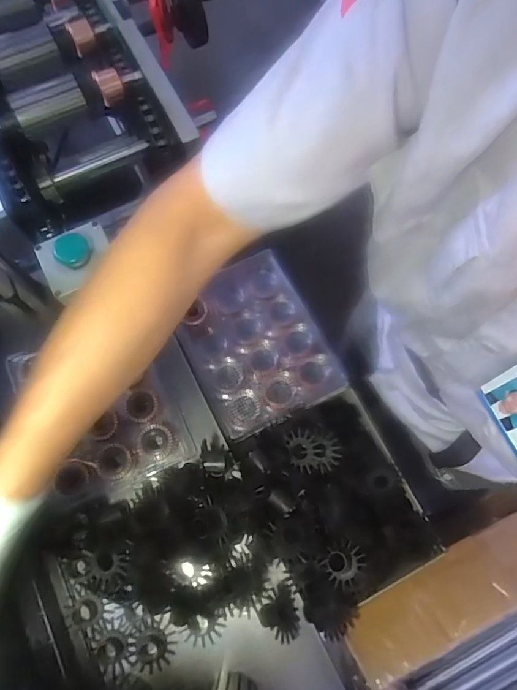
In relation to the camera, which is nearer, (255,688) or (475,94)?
(475,94)

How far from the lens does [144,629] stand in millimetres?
462

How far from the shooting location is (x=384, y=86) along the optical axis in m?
0.233

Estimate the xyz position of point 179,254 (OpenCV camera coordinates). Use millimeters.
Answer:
(-52, -60, 305)

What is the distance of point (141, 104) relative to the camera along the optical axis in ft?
1.998

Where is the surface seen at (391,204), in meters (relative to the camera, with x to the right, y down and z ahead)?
(0.083, -0.088, 0.290)

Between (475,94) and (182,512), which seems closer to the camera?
(475,94)

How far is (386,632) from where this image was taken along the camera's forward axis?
46.5cm

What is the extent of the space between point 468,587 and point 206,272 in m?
0.424

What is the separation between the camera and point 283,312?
57.8 centimetres

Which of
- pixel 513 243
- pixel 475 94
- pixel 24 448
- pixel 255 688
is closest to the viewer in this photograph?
pixel 475 94

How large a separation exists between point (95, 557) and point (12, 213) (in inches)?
16.78

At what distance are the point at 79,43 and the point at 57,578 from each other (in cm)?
64.8

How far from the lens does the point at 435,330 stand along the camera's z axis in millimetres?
365

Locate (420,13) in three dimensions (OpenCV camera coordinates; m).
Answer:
(0.073, -0.150, 0.210)

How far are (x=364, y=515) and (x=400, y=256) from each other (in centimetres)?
30.4

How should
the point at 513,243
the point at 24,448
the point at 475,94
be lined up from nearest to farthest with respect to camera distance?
the point at 475,94 → the point at 513,243 → the point at 24,448

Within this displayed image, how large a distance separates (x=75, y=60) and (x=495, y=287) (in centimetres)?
61.8

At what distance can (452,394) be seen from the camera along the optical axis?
41.9 centimetres

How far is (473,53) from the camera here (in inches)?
8.22

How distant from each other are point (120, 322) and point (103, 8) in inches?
24.09

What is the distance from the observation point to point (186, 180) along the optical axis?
306 millimetres

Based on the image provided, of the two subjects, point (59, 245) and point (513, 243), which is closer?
point (513, 243)
